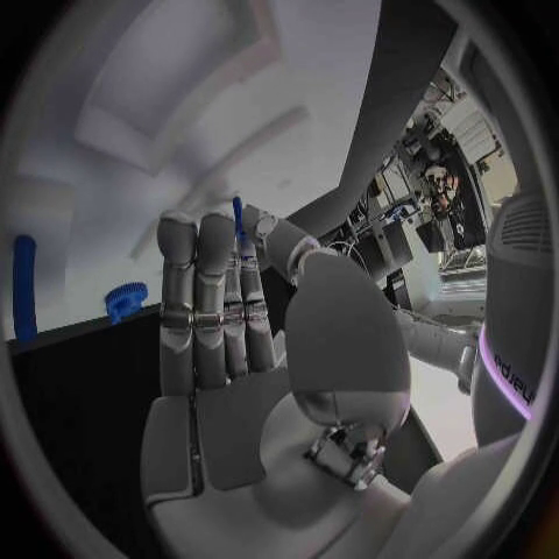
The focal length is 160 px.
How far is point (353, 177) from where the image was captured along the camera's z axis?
218mm

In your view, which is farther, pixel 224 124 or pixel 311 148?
pixel 311 148

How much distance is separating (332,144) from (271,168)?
0.062 m

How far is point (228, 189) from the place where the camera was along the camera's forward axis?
111mm

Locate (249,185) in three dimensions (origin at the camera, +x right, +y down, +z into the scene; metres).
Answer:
(-0.021, -0.062, 0.122)

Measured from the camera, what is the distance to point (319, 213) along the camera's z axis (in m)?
0.327

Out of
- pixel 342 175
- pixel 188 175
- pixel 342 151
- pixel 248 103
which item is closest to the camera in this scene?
pixel 248 103

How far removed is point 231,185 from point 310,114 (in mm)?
71

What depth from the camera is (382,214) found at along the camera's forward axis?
3.382ft

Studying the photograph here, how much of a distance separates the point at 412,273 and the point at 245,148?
394.3 centimetres

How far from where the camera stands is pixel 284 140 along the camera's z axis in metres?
0.094

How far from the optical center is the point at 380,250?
1.093m

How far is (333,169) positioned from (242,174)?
4.74 inches

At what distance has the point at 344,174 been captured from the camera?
7.72 inches

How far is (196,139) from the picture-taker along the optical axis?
0.065 m

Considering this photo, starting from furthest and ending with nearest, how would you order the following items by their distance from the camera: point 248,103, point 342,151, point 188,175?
point 342,151 → point 188,175 → point 248,103

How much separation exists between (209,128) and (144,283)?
7.45 inches

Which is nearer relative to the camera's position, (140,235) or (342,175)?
(140,235)

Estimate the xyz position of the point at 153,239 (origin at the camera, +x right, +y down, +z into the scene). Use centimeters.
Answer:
(-10.5, -2.7, 11.0)

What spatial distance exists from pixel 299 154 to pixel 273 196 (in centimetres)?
5.0

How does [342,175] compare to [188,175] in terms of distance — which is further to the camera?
[342,175]

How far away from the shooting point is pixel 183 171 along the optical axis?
7.9 cm

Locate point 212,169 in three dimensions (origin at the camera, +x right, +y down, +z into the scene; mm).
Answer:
(-42, -58, 91)
